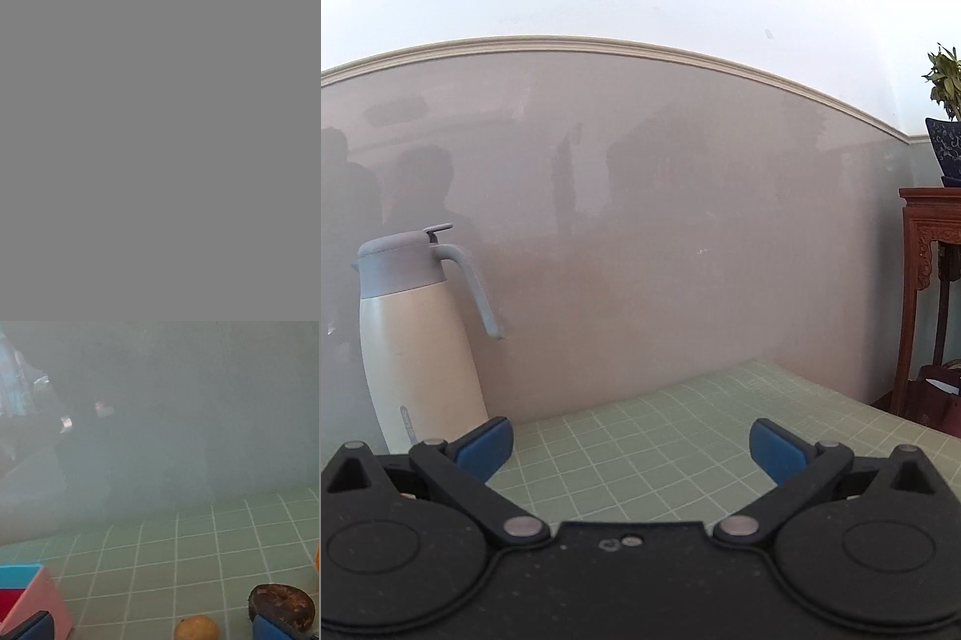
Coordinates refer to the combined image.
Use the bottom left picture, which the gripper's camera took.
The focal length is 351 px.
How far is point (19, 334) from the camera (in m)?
0.349
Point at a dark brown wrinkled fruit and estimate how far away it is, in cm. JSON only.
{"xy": [281, 604], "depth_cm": 19.6}
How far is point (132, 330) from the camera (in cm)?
34.2
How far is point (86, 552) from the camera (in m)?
0.360
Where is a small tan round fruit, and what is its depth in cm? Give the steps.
Pixel: (196, 635)
Edges: (174, 635), (219, 635)
Size in pixels = 219 - 174 = 45 px
Actual size ≈ 2.8 cm
Depth = focal length · actual size / size in pixels = 351 · 2.8 / 45 = 21.8 cm
